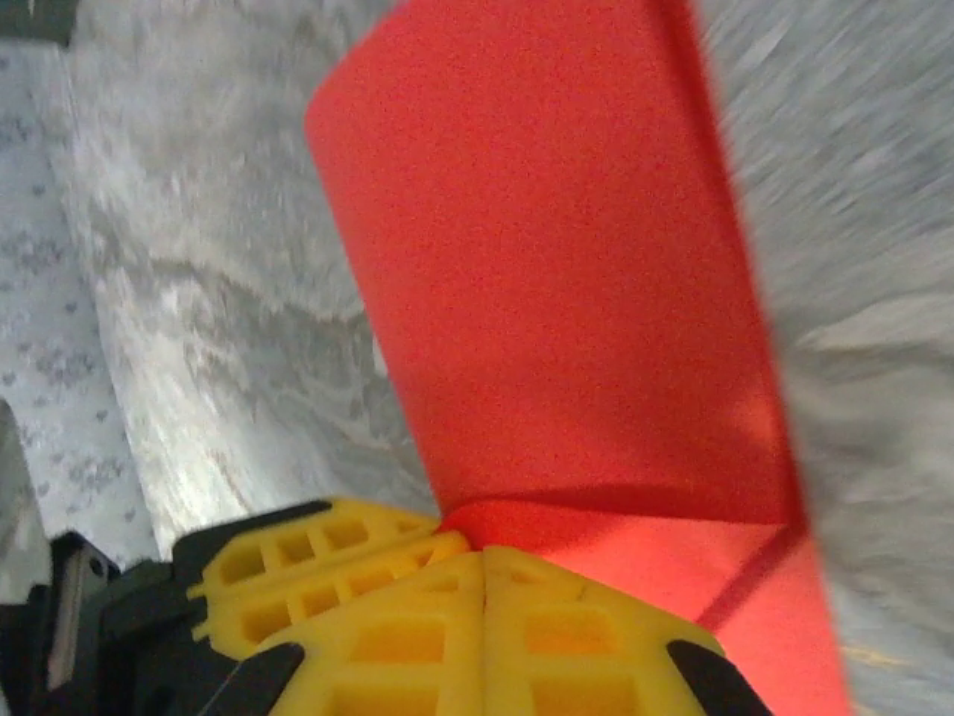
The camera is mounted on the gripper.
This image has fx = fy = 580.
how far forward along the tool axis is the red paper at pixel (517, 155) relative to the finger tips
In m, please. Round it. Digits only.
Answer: 0.05
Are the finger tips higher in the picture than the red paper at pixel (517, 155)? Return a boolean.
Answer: false
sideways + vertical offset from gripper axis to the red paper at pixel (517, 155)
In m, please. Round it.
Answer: right: 0.01 / up: 0.06
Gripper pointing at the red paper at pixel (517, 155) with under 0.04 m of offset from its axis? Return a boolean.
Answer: false
